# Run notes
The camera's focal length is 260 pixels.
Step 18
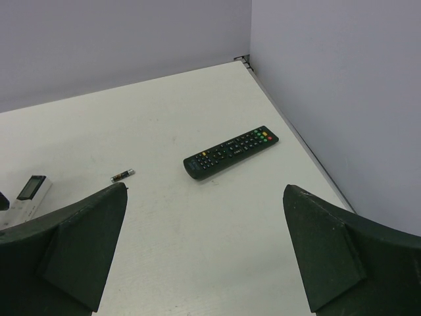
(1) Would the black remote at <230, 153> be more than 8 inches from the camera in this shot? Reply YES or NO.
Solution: YES
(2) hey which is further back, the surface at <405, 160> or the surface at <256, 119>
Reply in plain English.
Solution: Between the surface at <256, 119> and the surface at <405, 160>, the one that lies farther from the camera is the surface at <256, 119>.
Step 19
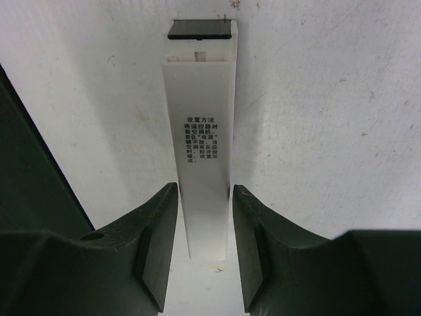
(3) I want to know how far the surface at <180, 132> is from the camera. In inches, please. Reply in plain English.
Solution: The camera sees the surface at <180, 132> at a depth of 4.6 inches.
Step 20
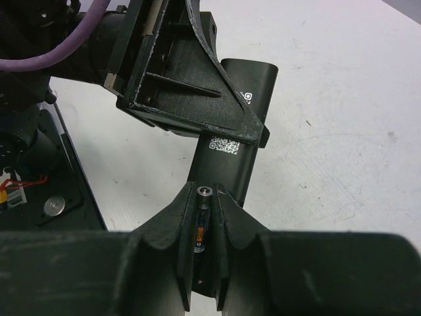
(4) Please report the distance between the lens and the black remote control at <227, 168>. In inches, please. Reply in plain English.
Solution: The depth at the black remote control at <227, 168> is 6.2 inches.
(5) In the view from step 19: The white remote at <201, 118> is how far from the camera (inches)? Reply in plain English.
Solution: From the lens, the white remote at <201, 118> is about 4.4 inches away.
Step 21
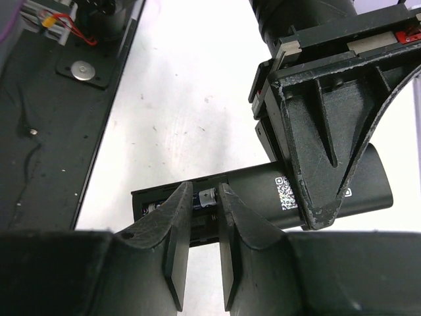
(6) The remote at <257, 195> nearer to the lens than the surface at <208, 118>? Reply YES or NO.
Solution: YES
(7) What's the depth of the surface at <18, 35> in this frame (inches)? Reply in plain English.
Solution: Judging by eye, the surface at <18, 35> is 13.5 inches from the camera.
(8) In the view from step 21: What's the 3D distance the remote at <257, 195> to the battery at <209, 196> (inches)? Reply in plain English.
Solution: A string stretched from the remote at <257, 195> to the battery at <209, 196> would measure 1.0 inches.
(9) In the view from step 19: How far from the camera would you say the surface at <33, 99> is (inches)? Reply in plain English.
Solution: From the lens, the surface at <33, 99> is about 5.6 inches away.
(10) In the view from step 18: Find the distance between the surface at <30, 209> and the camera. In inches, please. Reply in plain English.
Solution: From where the picture was taken, the surface at <30, 209> is about 17.1 inches away.
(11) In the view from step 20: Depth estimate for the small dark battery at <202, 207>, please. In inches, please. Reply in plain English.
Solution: The small dark battery at <202, 207> sits 5.4 inches from the camera.
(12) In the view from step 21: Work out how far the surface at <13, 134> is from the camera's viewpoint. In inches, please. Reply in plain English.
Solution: From where the picture was taken, the surface at <13, 134> is about 12.5 inches away.
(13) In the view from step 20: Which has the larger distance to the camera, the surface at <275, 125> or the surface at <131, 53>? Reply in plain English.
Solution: When the surface at <275, 125> and the surface at <131, 53> are compared by camera distance, the farther is the surface at <275, 125>.
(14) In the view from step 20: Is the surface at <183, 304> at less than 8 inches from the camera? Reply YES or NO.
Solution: YES
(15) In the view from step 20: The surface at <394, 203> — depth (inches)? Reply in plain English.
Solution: The distance between the lens and the surface at <394, 203> is 13.9 inches.
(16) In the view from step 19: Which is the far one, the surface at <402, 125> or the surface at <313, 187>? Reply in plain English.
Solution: Given the surface at <402, 125> and the surface at <313, 187>, the farther one from the lens is the surface at <313, 187>.
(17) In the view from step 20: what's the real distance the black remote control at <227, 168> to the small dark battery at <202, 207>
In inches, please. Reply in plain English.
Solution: The actual distance between the black remote control at <227, 168> and the small dark battery at <202, 207> is close to 1.3 inches.
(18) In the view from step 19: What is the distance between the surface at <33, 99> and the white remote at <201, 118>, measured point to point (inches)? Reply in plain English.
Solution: The surface at <33, 99> and the white remote at <201, 118> sit about 4.0 inches from each other.
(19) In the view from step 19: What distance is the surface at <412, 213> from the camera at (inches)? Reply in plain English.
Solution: From the lens, the surface at <412, 213> is about 7.5 inches away.
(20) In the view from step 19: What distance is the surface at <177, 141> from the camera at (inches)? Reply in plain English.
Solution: The surface at <177, 141> appears at a camera distance of 4.7 inches.
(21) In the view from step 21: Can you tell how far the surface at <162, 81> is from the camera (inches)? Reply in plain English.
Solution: The photo places the surface at <162, 81> at a depth of 16.2 inches.
